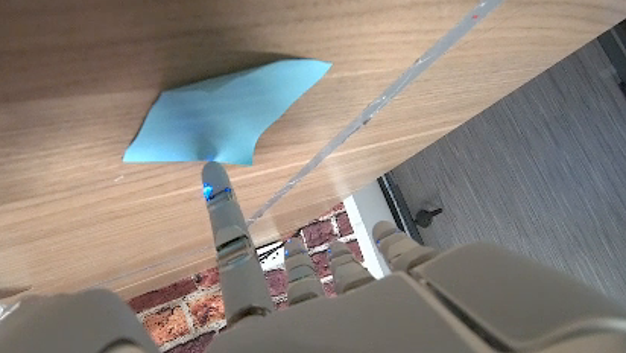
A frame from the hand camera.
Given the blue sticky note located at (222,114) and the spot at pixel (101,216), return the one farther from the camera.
The spot at pixel (101,216).
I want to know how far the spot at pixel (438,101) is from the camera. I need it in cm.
30.2 cm.
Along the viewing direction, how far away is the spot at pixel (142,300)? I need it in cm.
59.4 cm.
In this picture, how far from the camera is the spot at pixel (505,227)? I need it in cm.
155.4 cm.
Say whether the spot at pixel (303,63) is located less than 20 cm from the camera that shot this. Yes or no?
Yes.
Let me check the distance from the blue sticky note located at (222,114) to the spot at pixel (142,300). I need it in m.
0.584 m.
